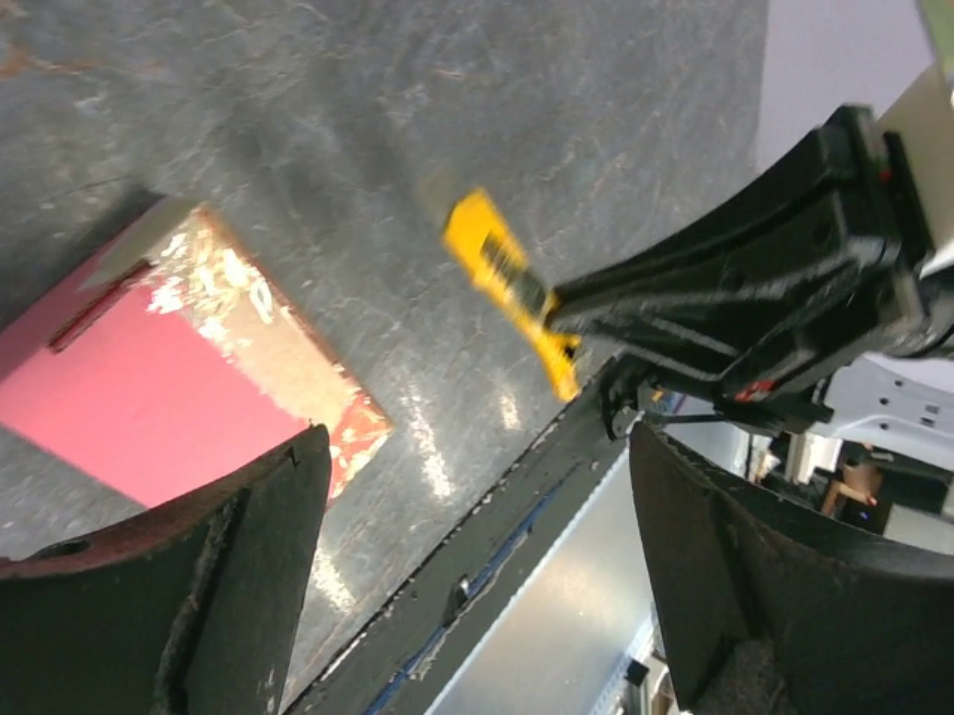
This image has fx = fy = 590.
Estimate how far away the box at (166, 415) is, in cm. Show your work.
True span ≈ 8.0 cm
Endpoints: (94, 476), (294, 309)
Span in pixels = √((294 − 94)² + (476 − 309)²) = 261 px
Depth = focal length × true span ÷ span in pixels = 590 × 8.0 ÷ 261 = 18.1 cm
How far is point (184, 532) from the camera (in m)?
0.08
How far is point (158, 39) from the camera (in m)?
0.18
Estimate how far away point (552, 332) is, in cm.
25.2
